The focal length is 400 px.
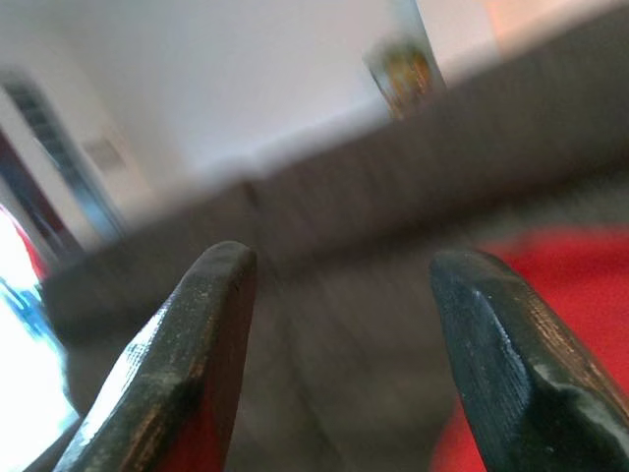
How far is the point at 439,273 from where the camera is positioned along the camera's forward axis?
3.51 inches

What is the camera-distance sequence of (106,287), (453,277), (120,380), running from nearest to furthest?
(120,380) < (453,277) < (106,287)

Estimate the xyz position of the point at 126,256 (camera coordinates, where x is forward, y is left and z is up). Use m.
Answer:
(0.844, 0.406, -0.041)

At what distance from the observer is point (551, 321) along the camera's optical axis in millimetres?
63

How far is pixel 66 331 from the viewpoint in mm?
949

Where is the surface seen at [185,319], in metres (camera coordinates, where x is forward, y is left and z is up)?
(0.064, 0.021, -0.013)

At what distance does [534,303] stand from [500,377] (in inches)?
0.54

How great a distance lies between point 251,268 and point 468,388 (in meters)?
0.051

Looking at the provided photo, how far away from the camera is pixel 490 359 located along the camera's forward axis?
67mm

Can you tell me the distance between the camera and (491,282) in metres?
0.073

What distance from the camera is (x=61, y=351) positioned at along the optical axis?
98.6 cm

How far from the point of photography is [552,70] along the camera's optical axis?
49.7cm

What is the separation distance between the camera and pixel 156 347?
5.9 centimetres

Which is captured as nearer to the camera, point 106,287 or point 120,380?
point 120,380

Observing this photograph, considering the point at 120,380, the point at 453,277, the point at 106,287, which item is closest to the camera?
the point at 120,380

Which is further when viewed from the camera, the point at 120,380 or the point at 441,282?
the point at 441,282

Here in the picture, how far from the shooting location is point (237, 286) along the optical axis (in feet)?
0.249

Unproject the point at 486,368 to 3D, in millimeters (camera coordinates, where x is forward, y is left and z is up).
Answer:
(69, -29, -23)

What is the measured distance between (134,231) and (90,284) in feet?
0.557

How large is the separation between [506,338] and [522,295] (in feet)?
0.036

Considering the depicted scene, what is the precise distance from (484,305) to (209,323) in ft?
0.152

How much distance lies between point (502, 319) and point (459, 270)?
18 millimetres
